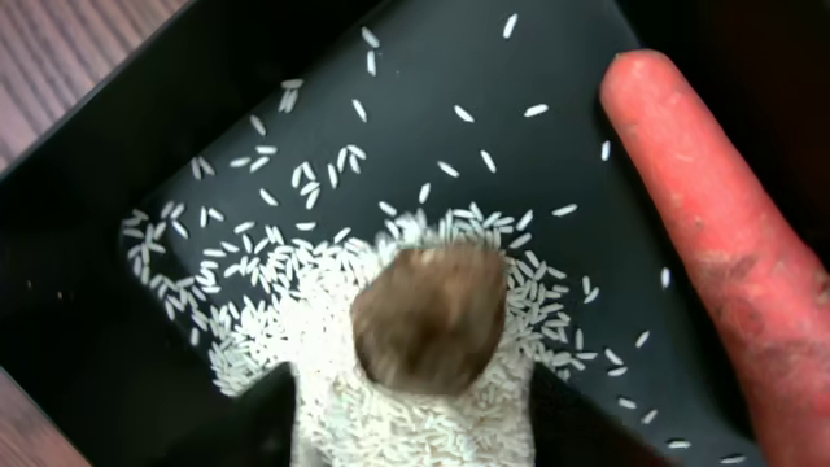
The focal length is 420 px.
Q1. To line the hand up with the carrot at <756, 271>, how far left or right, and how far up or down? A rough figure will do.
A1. 85mm right, 19mm up

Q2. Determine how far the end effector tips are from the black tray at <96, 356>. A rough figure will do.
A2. Approximately 94mm

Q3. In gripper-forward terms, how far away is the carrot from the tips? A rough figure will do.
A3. Approximately 18mm

